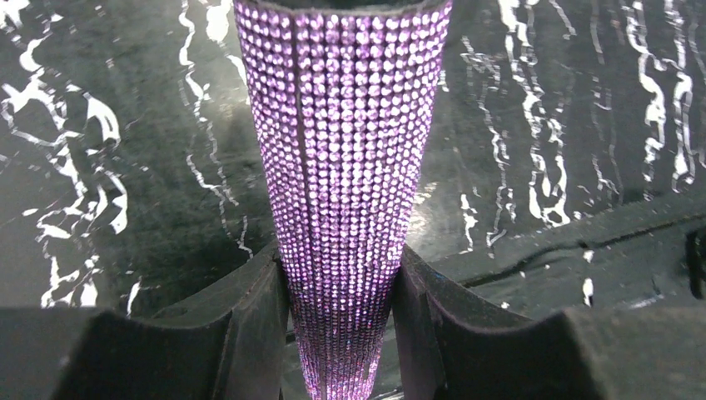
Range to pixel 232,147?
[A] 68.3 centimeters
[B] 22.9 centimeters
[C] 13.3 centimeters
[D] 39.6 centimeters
[B]
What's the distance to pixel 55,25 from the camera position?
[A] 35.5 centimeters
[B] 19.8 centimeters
[B]
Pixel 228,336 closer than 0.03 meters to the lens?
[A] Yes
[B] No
[B]
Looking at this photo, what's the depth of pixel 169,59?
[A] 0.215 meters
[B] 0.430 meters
[A]
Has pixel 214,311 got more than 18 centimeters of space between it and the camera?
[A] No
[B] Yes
[A]
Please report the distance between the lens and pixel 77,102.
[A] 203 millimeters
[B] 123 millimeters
[A]
